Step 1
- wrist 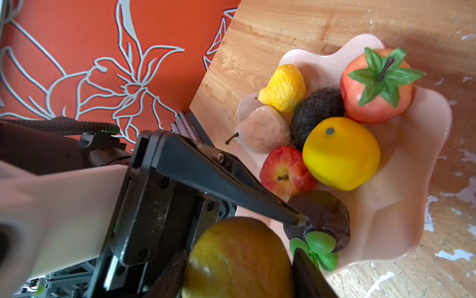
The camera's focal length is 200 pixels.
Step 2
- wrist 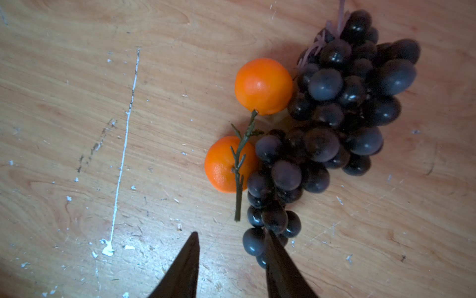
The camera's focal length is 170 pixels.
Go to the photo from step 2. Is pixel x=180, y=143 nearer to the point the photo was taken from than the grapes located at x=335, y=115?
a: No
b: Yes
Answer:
a
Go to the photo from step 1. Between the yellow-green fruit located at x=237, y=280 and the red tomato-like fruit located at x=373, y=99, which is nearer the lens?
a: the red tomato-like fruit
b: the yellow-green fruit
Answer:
b
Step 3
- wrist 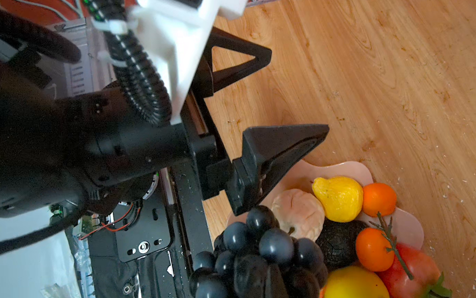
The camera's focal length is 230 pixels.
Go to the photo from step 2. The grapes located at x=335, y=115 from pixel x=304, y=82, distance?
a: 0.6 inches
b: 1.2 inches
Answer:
b
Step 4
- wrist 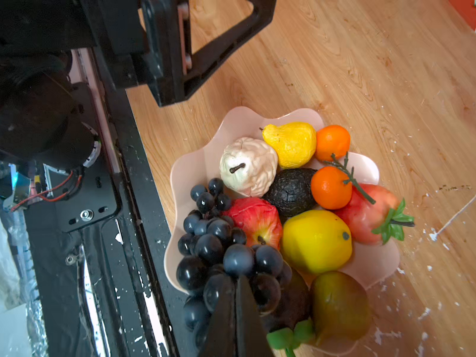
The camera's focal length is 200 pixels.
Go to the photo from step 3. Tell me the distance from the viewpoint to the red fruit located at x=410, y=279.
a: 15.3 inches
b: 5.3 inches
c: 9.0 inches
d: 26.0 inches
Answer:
c
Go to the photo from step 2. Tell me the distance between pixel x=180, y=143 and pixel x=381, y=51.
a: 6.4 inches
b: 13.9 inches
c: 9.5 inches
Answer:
a
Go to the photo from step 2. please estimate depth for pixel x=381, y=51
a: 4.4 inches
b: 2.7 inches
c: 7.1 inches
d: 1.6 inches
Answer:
a
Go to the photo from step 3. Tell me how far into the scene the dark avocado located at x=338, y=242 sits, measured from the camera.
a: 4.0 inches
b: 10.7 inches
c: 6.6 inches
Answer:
b
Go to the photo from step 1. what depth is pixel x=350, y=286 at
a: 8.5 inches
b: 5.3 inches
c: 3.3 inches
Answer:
a
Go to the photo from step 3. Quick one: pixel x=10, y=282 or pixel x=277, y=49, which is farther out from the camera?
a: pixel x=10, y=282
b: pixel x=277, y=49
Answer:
b
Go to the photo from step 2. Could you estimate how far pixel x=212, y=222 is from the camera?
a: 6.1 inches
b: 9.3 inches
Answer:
a
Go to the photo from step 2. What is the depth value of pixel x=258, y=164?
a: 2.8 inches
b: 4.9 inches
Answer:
b
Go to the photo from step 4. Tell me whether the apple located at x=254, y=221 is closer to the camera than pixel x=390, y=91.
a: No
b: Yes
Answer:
b
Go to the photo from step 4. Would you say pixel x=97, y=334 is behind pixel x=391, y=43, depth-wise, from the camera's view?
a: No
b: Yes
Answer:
a
